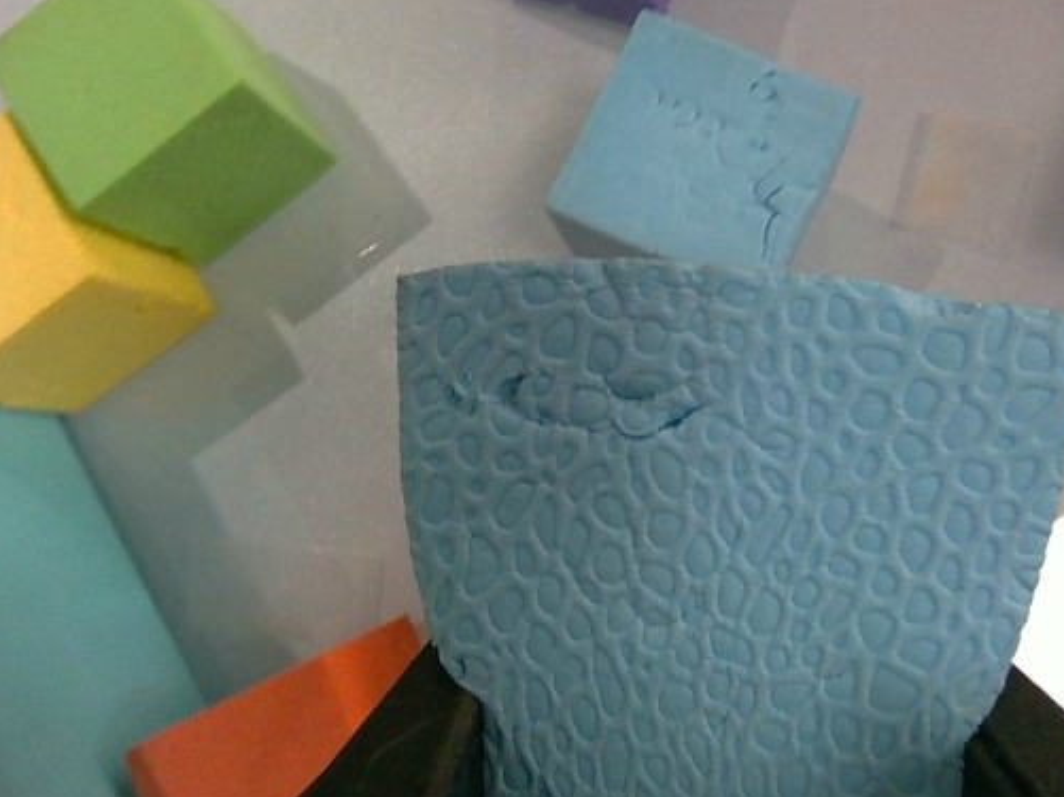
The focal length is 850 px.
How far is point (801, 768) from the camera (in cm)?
7.6
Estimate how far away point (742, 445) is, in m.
0.073
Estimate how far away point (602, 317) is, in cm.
7.3
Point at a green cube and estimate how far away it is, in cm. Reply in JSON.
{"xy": [149, 94], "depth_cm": 23.3}
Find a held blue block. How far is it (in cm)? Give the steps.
Position in the image: (748, 570)
Opposite edges: (417, 574), (1030, 600)
Span in the image = √((1030 - 417)² + (600 - 574)²) = 614 px
Physical span ≈ 5.4 cm
Distance from the camera = focal length × physical span / span in the image = 850 × 5.4 / 614 = 7.5 cm
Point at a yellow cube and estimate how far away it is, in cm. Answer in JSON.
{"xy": [43, 277], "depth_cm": 23.4}
